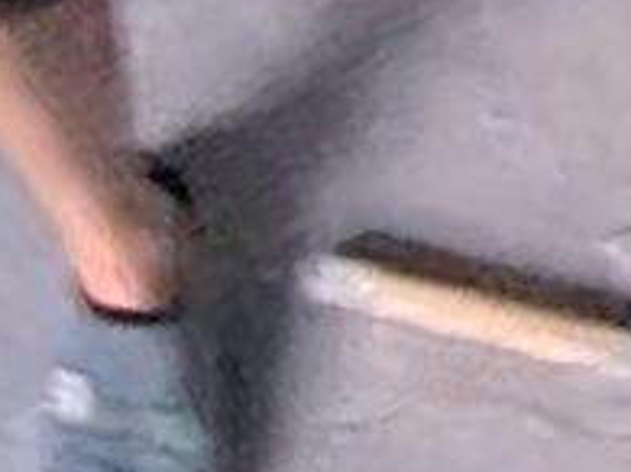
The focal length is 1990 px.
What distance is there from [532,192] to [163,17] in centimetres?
24.0

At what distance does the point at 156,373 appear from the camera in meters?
1.075

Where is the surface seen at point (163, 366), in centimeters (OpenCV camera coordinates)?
(-8.2, 7.1, 107.9)

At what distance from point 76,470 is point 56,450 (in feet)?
0.047

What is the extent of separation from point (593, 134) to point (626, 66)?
0.048 metres

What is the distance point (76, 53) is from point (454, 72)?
30.5 centimetres

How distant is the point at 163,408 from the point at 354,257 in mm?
143

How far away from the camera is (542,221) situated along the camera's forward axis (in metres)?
1.143

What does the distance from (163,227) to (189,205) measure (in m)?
0.087

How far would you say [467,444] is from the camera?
108.3 cm

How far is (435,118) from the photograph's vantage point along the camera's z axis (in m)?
1.175

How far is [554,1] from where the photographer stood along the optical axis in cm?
119.9

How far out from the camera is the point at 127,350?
1.077 m

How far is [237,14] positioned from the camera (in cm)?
119.3

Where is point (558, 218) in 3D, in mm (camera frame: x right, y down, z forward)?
(140, -10, 1144)

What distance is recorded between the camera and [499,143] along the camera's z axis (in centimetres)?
116.4

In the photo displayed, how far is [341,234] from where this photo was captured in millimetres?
1142

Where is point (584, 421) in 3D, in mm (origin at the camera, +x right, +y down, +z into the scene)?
(147, 102, 1088)
